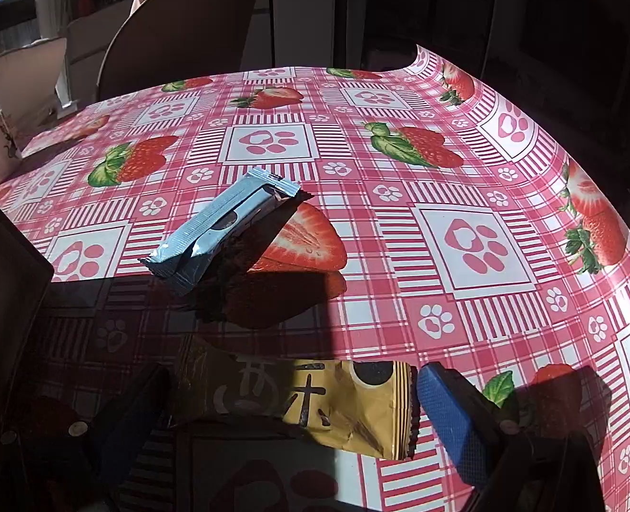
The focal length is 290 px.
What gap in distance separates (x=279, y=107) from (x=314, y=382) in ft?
0.91

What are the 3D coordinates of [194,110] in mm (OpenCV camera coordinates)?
(-132, -168, 283)

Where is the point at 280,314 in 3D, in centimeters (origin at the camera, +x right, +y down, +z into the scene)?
(-1.5, 2.6, 12.7)

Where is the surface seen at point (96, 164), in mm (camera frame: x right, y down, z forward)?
(-205, -93, 214)

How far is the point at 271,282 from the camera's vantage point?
138mm

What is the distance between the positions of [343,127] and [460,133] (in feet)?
0.41

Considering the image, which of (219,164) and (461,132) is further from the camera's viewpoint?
(461,132)

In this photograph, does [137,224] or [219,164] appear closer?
[137,224]

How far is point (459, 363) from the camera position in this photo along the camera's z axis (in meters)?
0.11

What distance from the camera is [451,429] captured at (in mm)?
74

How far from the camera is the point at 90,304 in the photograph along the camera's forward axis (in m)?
0.12

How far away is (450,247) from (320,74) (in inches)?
13.77

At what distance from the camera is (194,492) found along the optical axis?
2.91 inches

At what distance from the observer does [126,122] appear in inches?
10.90

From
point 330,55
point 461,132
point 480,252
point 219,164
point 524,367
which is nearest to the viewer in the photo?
point 524,367

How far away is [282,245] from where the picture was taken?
154mm

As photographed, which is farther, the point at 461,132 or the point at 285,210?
the point at 461,132

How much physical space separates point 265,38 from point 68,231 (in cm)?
117.8

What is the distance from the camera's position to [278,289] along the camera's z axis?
136 mm

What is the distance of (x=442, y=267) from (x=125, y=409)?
0.16 m

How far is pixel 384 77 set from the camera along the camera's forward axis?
1.249ft

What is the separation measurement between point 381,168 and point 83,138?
35.1 centimetres

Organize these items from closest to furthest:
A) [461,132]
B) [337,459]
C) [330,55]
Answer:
[337,459], [461,132], [330,55]
